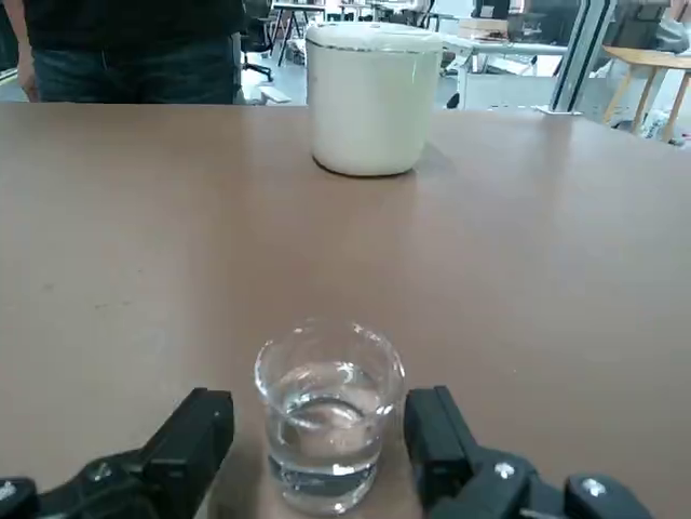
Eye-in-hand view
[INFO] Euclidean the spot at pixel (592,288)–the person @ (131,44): 747mm
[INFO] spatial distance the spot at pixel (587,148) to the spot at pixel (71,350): 654mm
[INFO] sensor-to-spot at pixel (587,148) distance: 596mm
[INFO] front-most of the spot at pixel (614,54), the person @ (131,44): the person @ (131,44)
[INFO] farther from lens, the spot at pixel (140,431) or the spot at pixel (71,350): the spot at pixel (71,350)
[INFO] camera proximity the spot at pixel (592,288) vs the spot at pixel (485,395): the spot at pixel (485,395)
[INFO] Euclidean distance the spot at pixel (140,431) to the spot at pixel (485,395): 163mm
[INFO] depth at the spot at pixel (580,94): 784mm
